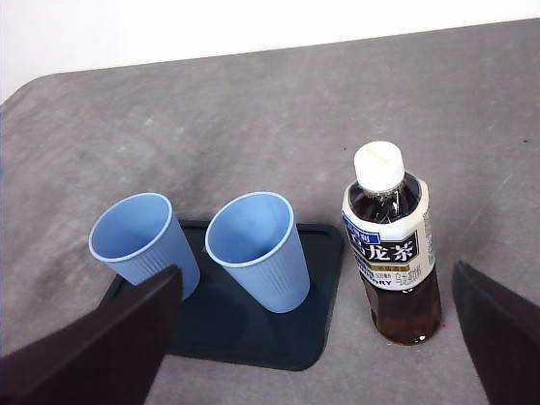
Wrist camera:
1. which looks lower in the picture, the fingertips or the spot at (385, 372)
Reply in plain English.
In the picture, the spot at (385, 372) appears lower than the fingertips.
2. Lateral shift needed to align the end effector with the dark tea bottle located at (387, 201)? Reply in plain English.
4.5 centimeters to the right to line up with the dark tea bottle.
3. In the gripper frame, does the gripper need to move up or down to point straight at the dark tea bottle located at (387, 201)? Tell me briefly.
The gripper should go down.
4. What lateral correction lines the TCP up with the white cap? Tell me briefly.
3.8 centimeters to the right.
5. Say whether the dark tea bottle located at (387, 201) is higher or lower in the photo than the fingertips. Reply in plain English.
In the photo, the dark tea bottle located at (387, 201) appears higher than the fingertips.
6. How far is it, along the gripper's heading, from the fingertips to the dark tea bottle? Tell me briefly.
About 15.0 centimeters, forward only.
